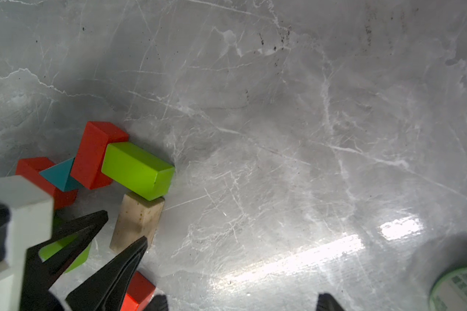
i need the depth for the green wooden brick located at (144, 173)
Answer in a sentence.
It's about 23.1 cm away.
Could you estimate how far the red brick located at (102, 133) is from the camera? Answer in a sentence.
I'd estimate 24.2 cm.
